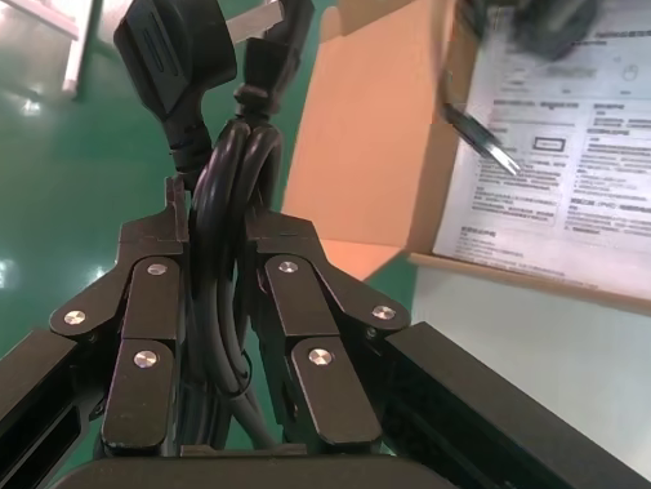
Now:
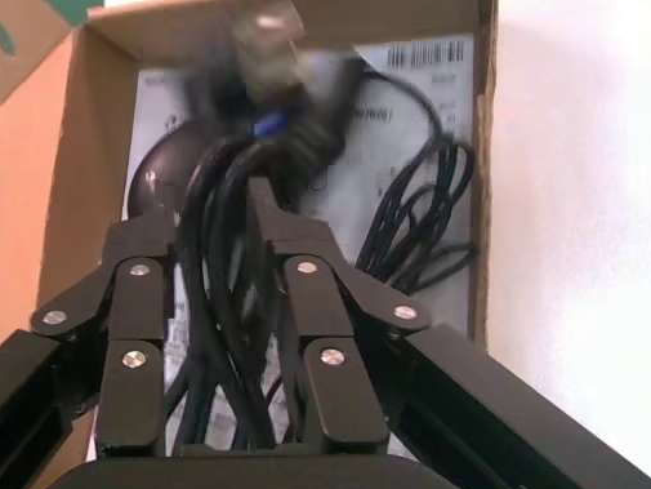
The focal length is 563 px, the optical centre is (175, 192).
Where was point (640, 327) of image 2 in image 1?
out of view
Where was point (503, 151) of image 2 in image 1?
out of view
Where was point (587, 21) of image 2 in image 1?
out of view
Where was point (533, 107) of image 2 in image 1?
out of view
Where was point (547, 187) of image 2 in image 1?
out of view
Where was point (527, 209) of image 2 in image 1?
out of view
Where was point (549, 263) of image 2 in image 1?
out of view
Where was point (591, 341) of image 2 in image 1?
out of view
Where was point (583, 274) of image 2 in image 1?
out of view
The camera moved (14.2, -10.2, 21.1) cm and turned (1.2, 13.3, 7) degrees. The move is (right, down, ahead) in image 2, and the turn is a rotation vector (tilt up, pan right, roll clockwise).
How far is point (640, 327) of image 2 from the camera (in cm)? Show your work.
Same point in image 1: out of view, so can't triangulate
Depth by eye ≈ 20.1 cm
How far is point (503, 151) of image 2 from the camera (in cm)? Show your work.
Same point in image 1: out of view, so can't triangulate
Depth by eye ≈ 22.9 cm
